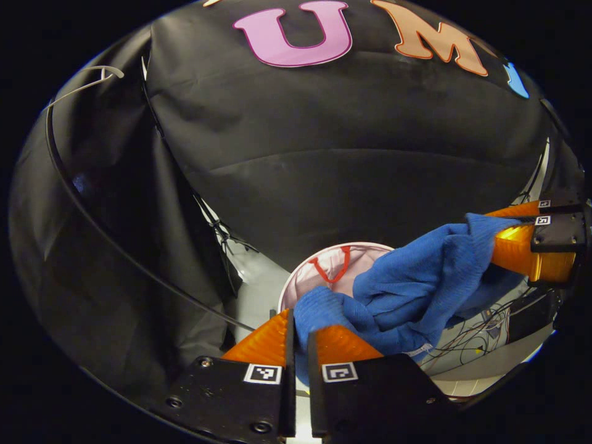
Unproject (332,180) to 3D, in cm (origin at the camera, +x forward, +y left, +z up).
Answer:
(51.3, -9.9, 12.7)

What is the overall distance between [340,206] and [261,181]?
0.236m

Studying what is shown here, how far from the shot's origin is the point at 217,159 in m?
0.514

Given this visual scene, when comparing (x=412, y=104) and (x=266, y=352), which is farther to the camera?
(x=412, y=104)

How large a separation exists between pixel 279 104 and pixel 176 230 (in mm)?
515

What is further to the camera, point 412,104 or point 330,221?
point 330,221

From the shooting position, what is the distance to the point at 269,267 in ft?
2.928

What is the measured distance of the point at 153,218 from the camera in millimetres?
469

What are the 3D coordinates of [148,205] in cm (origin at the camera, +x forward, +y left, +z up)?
(45.2, 42.4, 5.6)

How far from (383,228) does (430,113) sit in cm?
42.5

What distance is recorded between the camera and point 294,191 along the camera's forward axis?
544mm

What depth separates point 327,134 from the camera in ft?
1.476

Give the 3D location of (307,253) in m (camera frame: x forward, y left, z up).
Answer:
(0.679, -0.040, -0.124)

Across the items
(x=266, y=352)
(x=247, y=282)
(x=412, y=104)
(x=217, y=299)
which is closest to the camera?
(x=266, y=352)

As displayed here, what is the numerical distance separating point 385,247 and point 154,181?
0.653 metres

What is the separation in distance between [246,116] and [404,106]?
0.417 m

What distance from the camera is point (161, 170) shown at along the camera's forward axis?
47.4 centimetres

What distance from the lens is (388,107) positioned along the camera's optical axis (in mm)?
378

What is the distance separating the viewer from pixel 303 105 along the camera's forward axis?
0.416m

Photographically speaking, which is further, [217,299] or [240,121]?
[217,299]

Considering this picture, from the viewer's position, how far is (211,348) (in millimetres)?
703

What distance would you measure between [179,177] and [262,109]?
34.3 centimetres

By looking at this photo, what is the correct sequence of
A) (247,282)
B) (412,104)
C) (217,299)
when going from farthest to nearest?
(247,282) > (217,299) > (412,104)
